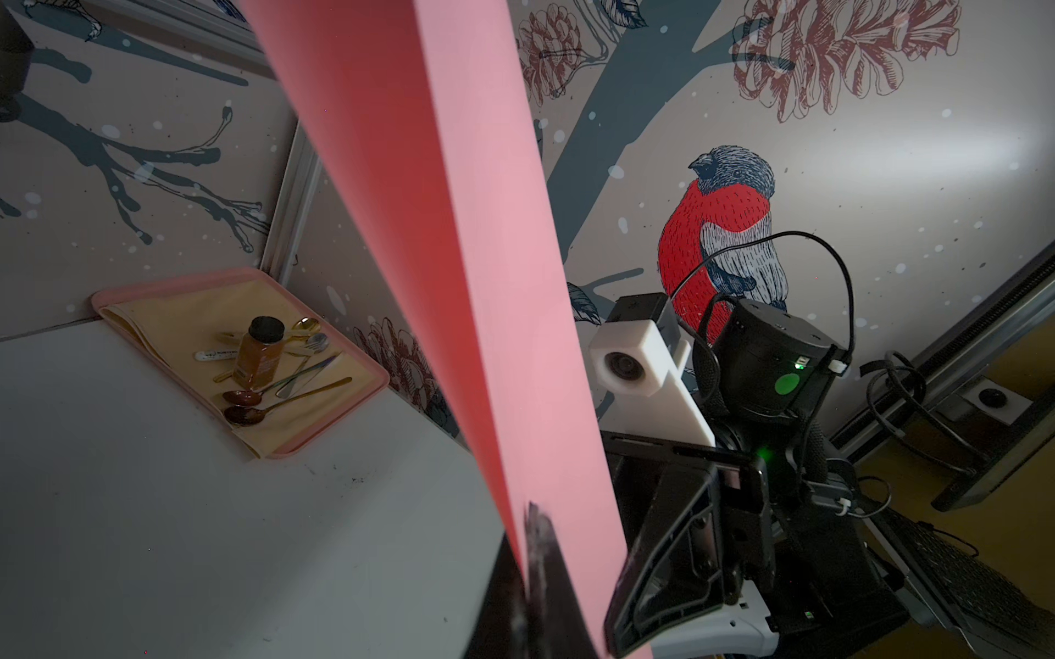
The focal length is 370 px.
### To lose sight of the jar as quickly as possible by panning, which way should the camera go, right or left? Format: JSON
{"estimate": "right"}

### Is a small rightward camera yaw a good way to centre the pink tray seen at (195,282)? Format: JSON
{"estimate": "no"}

